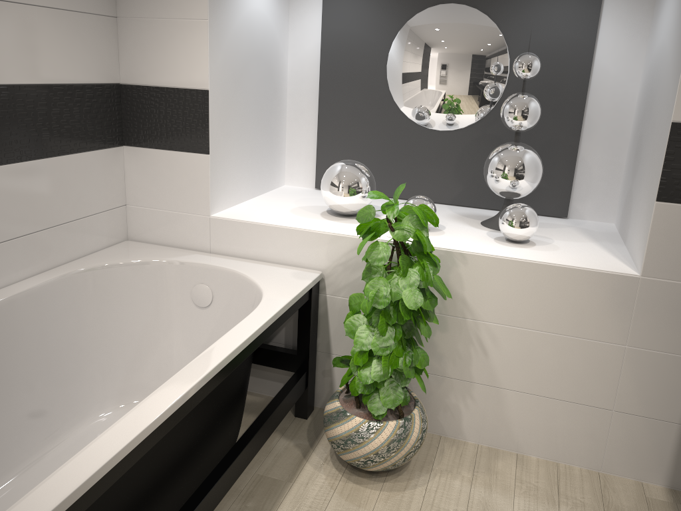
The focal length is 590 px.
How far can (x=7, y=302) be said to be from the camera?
211 centimetres

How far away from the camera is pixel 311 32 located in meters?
3.18

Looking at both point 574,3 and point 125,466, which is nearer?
point 125,466

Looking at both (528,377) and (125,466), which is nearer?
(125,466)

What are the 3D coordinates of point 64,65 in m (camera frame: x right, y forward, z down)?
(-1.09, 2.33, -0.67)

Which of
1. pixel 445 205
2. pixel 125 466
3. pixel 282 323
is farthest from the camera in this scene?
pixel 445 205

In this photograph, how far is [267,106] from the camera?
308 centimetres

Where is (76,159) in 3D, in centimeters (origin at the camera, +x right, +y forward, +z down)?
(-110, 246, -32)

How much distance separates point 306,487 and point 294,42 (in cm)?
224

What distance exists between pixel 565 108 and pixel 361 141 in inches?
41.1

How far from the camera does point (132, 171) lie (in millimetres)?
2747

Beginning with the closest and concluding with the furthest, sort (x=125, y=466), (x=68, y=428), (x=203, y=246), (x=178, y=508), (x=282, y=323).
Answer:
(x=125, y=466)
(x=178, y=508)
(x=282, y=323)
(x=68, y=428)
(x=203, y=246)

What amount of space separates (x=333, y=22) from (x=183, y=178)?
3.86 ft

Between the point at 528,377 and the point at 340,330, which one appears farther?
the point at 340,330

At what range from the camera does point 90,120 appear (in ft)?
8.21

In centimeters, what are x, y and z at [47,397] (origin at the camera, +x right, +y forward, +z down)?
(-114, 229, 63)

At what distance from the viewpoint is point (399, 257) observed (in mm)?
2228

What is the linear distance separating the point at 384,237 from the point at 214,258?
77cm

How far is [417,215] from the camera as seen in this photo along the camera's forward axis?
6.93 feet

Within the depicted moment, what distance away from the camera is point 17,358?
2.15m

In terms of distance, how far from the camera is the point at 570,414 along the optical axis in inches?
93.3

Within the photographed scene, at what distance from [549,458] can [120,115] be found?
239 cm

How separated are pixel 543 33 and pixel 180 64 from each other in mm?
1691
